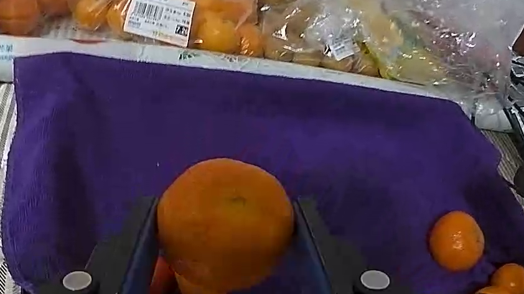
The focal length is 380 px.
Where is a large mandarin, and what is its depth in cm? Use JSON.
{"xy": [225, 220], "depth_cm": 9.6}
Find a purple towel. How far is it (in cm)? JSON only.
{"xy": [294, 127], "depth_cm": 27.4}
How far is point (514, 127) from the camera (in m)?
0.33
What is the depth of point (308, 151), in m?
0.27
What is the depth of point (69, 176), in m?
0.19
